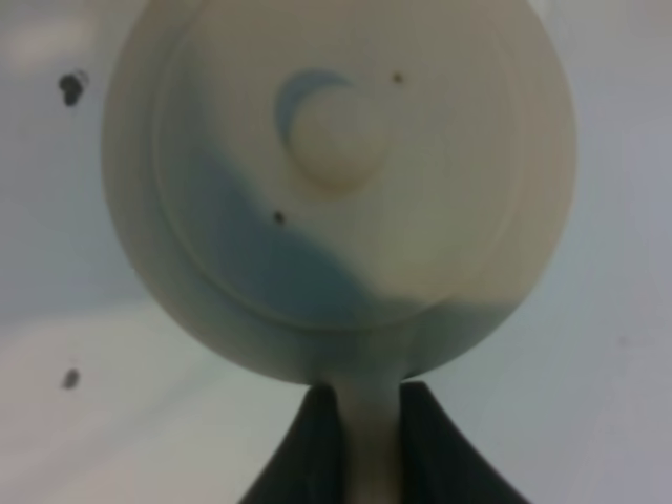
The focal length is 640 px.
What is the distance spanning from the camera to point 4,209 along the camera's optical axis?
178 millimetres

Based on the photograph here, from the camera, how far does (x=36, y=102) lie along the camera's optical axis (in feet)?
0.556

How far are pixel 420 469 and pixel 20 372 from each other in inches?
6.11

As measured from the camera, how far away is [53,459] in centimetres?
21.5

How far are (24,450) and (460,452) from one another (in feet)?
0.558

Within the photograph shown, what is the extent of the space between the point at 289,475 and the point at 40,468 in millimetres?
162

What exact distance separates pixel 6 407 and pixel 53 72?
0.104 m

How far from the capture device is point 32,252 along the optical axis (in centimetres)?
18.8

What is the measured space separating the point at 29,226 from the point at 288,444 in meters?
0.126

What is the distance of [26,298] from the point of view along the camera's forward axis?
192 millimetres

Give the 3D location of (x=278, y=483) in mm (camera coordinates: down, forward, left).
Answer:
(30, 84, 8)

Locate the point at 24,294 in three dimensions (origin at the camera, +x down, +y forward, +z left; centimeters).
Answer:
(1.2, 19.2, 9.3)

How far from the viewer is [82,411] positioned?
0.215 m

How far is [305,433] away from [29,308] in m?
0.131

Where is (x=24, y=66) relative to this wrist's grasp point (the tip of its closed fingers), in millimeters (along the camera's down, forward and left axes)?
(-77, 43, 82)

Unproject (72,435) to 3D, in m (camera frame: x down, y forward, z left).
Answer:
(0.061, 0.216, 0.089)

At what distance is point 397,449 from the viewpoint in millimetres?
108

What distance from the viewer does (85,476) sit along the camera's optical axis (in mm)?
226

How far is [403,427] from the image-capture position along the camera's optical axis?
10.2cm
